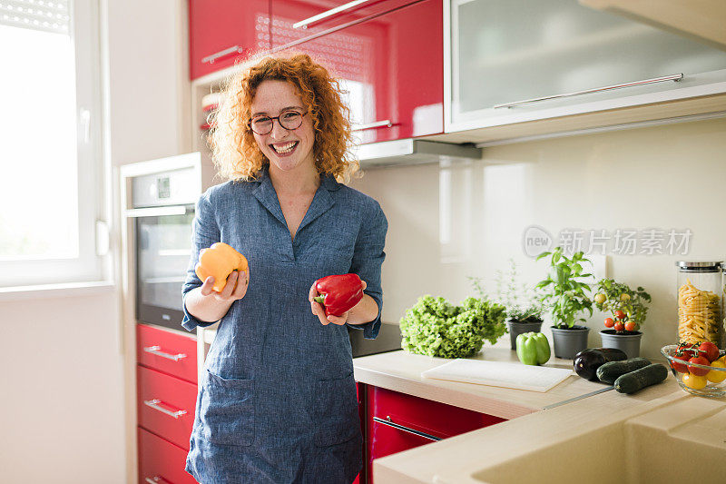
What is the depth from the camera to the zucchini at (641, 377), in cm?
132.9
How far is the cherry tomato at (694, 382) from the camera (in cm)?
119.3
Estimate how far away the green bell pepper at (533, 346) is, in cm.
167.3
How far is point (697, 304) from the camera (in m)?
1.518
